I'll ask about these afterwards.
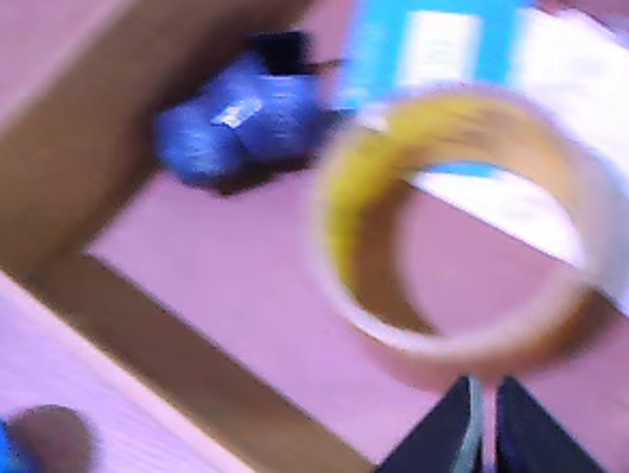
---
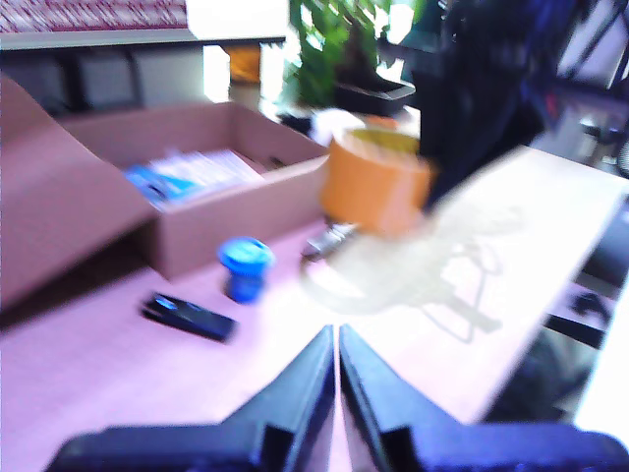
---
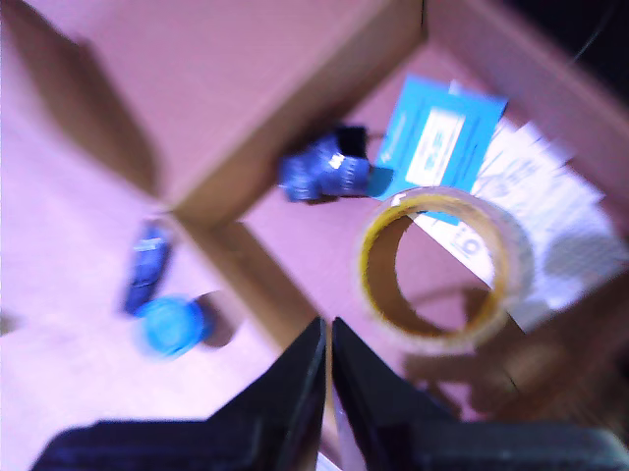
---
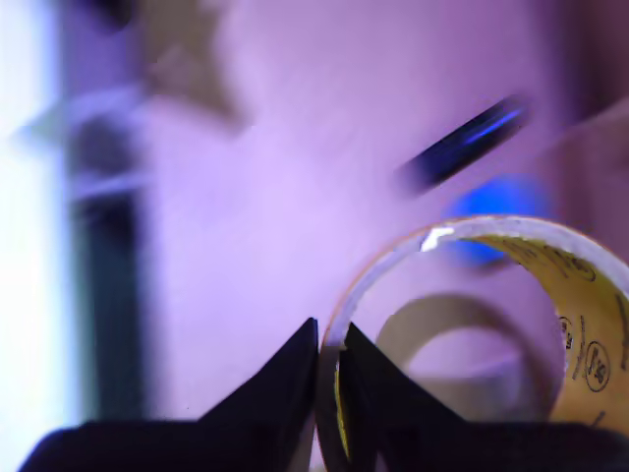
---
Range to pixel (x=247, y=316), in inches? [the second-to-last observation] That's 9.1 inches.
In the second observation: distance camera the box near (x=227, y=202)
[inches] About 14.0 inches.
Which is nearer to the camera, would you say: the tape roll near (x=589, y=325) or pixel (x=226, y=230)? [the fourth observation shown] The tape roll near (x=589, y=325).
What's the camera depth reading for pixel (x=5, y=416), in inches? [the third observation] It's roughly 12.6 inches from the lens.
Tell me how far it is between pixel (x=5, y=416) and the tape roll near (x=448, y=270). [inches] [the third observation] approx 12.9 inches
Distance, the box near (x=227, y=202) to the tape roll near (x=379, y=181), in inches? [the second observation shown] They're about 5.9 inches apart.
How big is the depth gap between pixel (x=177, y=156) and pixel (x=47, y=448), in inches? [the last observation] Pixel (x=177, y=156) sits 8.4 inches further back.
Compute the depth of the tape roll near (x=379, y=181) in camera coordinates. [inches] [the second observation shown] Roughly 10.1 inches from the viewpoint.
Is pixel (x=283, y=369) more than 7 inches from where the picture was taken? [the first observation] Yes.
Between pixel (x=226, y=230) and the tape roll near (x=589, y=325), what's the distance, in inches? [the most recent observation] roughly 7.4 inches
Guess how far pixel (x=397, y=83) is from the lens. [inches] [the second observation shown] Roughly 32.6 inches from the viewpoint.
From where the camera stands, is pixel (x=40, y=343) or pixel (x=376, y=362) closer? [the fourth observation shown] Closer: pixel (x=376, y=362)
